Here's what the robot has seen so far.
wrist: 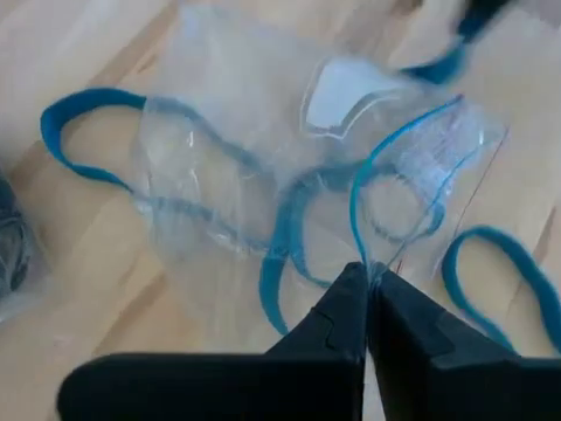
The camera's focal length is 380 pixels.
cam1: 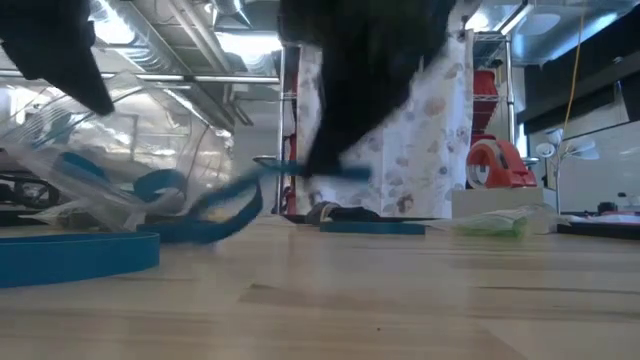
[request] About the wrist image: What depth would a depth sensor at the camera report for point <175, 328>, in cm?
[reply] 20.4 centimetres
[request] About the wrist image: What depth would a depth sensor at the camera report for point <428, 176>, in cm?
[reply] 21.8 centimetres
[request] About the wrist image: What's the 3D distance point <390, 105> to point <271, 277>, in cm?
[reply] 12.8 centimetres
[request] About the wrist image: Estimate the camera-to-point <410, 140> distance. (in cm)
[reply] 22.5 centimetres
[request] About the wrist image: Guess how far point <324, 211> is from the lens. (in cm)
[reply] 21.6 centimetres
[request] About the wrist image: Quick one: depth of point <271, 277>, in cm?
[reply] 20.8 centimetres
